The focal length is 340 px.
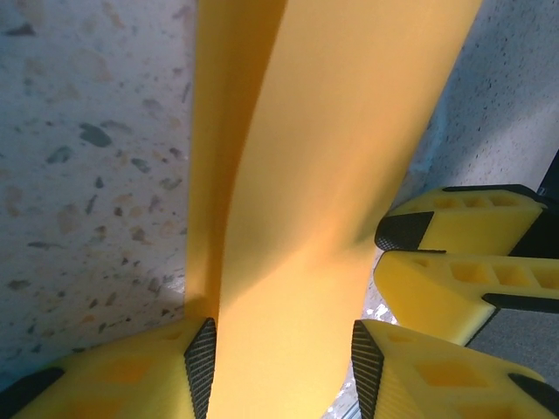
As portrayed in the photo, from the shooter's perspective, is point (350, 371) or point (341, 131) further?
point (350, 371)

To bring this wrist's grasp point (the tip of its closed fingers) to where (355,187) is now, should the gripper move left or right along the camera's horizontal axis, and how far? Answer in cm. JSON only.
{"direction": "right", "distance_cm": 2.4}

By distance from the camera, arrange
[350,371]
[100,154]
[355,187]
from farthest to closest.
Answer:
[350,371] > [355,187] > [100,154]

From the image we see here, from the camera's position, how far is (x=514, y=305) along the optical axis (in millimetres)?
96

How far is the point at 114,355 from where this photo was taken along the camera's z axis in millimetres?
69

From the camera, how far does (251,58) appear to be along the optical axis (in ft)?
0.220

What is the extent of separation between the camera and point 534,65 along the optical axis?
0.214 m

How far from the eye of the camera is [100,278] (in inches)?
2.59

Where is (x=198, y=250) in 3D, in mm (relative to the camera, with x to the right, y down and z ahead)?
(-19, 10, 80)

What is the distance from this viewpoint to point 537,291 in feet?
0.326

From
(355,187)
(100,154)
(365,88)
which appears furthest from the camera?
(355,187)

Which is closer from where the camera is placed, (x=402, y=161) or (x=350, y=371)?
(x=402, y=161)

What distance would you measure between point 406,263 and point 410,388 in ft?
0.218

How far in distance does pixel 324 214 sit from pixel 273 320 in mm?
41

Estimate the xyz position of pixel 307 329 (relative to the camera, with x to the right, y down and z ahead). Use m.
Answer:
(0.012, 0.050, 0.141)

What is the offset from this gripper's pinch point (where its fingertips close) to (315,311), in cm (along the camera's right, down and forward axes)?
(1.3, 0.7, 4.5)

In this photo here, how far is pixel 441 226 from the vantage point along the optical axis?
144 mm

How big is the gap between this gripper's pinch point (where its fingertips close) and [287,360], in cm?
5.5

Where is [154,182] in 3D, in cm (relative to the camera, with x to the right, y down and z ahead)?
(-2.4, -0.5, 6.5)

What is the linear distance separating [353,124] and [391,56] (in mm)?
22

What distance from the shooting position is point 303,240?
108mm

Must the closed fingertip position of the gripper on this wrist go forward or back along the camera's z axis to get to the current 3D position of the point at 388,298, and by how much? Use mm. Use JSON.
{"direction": "forward", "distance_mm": 34}

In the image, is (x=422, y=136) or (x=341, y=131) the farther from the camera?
(x=422, y=136)

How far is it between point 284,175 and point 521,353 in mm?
90

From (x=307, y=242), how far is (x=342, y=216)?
18 mm

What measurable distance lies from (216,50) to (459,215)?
0.121 m

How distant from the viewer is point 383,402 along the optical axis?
68 mm
